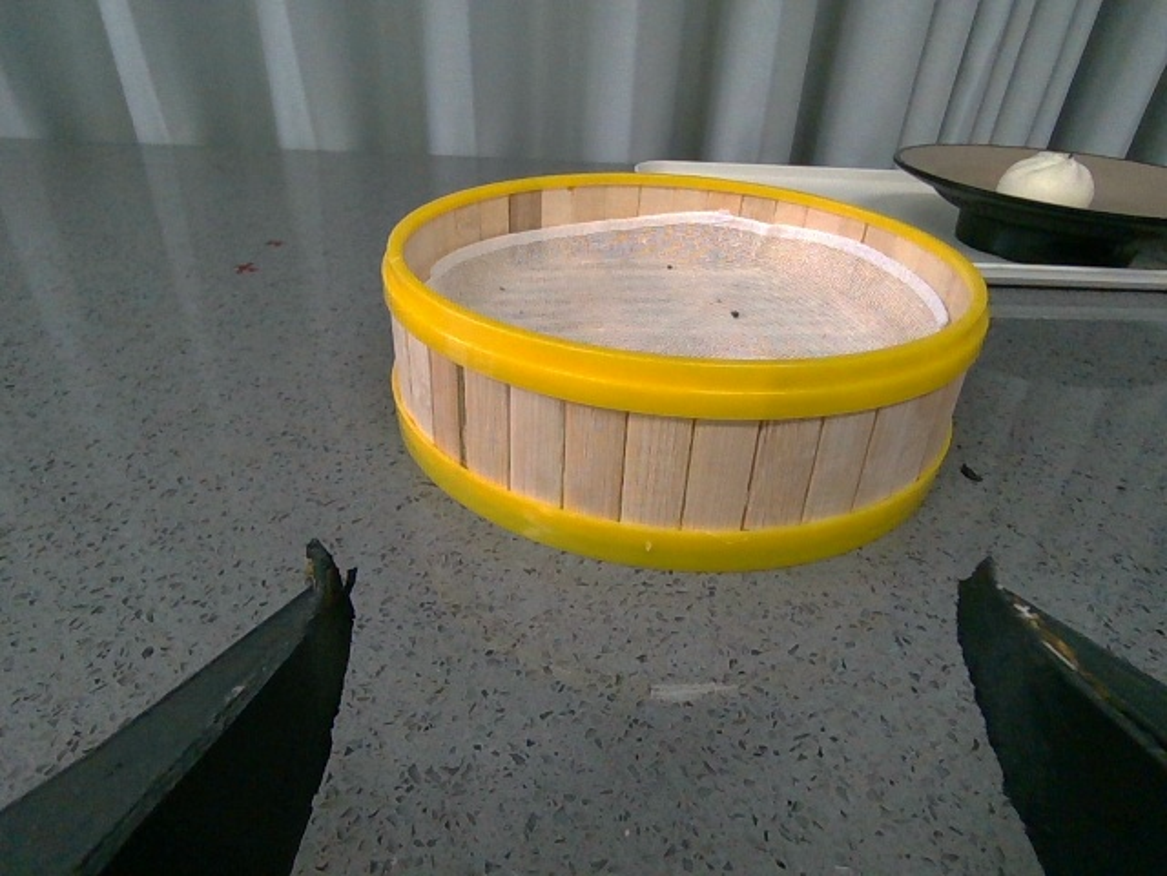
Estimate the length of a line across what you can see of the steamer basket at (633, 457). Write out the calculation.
Actual size ~ 17.5 cm
Edges: (397, 352), (957, 392)
Size in the image = sqrt((957 - 397)**2 + (392 - 352)**2) = 561 px
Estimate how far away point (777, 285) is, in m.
0.343
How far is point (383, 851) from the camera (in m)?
0.141
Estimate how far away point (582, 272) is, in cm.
34.7
